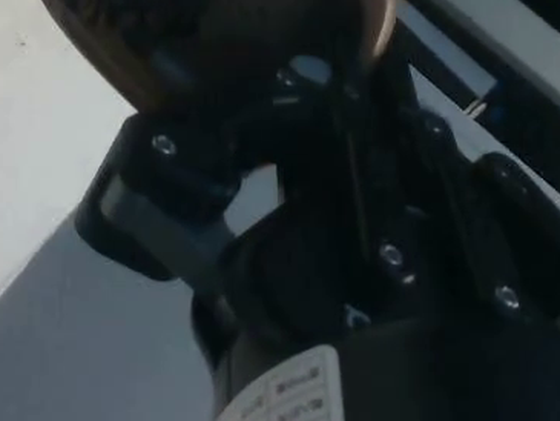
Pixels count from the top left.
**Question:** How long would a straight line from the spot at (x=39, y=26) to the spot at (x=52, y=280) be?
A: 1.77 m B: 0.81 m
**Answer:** B

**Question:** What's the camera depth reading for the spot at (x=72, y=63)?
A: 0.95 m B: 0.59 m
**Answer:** B

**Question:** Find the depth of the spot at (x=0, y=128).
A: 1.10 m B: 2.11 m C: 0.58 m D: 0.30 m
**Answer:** C

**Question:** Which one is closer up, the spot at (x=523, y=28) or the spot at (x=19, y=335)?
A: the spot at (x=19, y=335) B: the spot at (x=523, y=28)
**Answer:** A

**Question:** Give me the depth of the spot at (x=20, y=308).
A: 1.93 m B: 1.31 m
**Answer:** B

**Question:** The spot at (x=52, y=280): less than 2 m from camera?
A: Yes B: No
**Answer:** A

